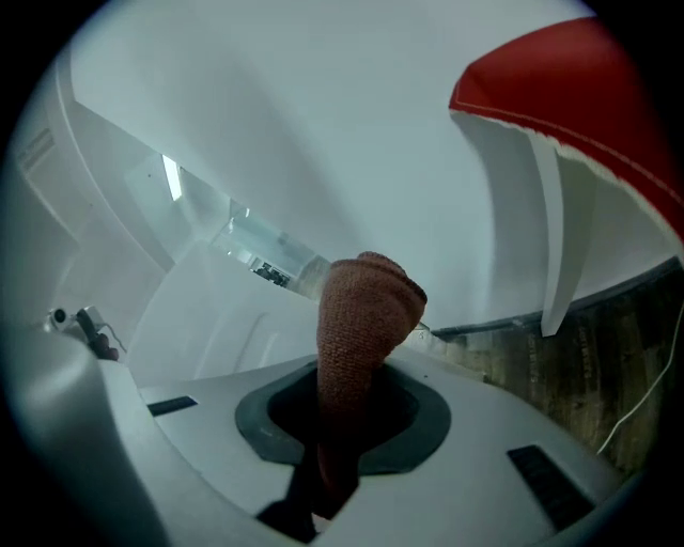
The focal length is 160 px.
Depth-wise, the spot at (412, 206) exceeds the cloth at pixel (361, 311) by 132 millimeters.
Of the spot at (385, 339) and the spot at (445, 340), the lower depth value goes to the spot at (385, 339).
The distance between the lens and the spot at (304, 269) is 4108 millimeters.
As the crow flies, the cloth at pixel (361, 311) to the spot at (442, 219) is 211 millimeters.
